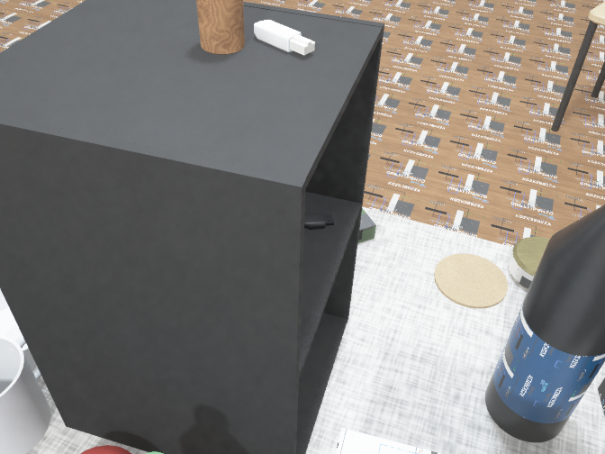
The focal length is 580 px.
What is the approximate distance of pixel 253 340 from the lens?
1.374ft

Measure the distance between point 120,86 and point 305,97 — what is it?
0.124 meters

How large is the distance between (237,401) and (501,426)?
31.5 centimetres

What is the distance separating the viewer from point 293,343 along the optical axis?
407 millimetres

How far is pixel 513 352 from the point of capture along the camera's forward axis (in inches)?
22.53

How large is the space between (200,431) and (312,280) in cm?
17.6

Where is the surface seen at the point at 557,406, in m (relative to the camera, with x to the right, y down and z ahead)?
(0.253, 0.178, 0.569)

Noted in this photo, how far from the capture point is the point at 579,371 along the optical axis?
529mm

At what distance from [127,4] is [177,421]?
1.214 feet

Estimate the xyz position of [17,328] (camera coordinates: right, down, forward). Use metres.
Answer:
(-0.345, 0.123, 0.712)

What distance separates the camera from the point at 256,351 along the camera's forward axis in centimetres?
42.7

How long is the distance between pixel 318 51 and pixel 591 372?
38.5 centimetres

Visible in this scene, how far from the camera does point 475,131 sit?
7.264ft

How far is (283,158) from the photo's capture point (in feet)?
1.096

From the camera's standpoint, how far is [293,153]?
13.32 inches

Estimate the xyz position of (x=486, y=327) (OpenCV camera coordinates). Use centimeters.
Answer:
(23.4, 12.8, 73.3)

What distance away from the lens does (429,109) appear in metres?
2.325
